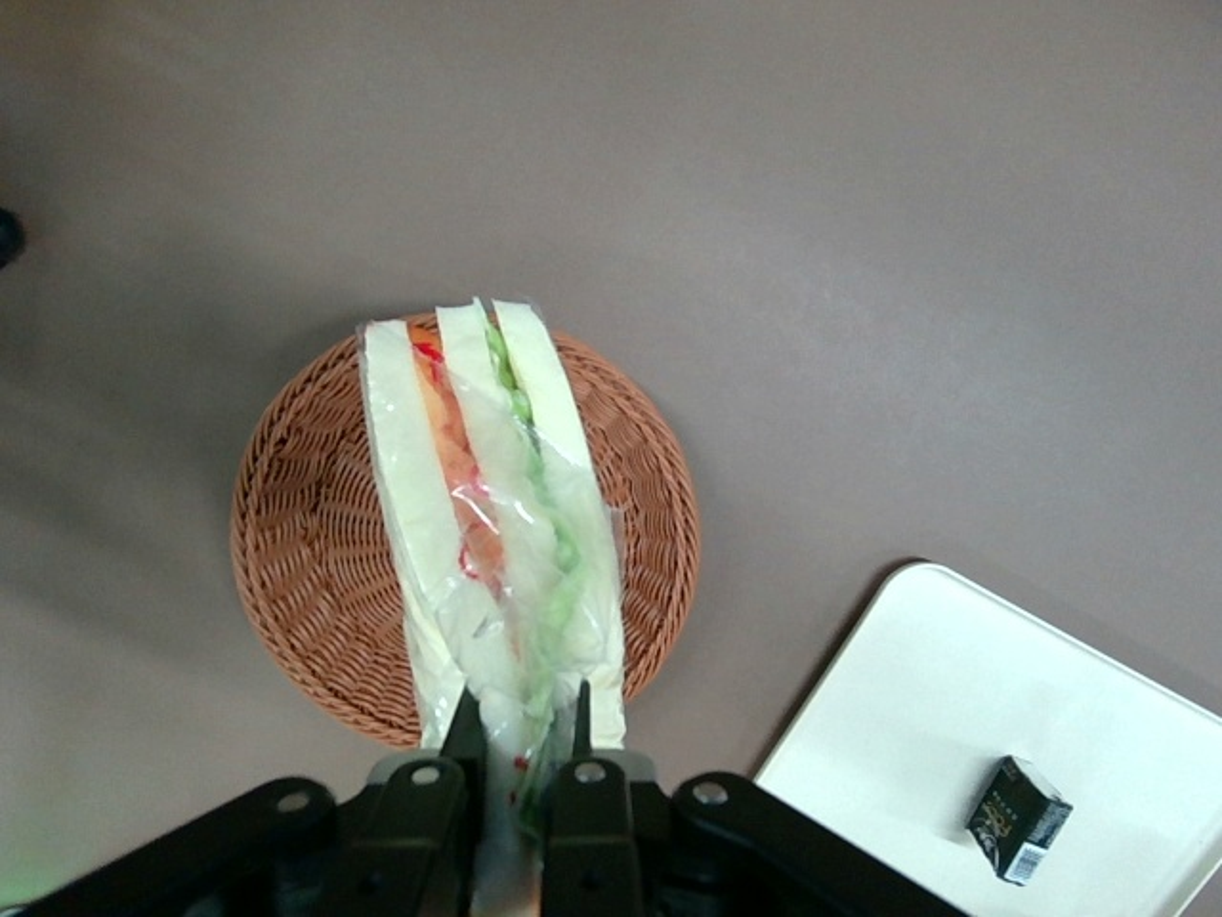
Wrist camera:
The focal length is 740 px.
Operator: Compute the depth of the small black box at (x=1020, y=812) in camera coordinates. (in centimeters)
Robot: 54.4 centimeters
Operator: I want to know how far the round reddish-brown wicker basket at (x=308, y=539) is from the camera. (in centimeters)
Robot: 49.8 centimeters
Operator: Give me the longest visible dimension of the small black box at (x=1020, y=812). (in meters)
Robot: 0.073 meters
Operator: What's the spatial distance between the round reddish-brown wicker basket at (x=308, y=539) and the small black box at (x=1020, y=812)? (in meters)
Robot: 0.549 meters
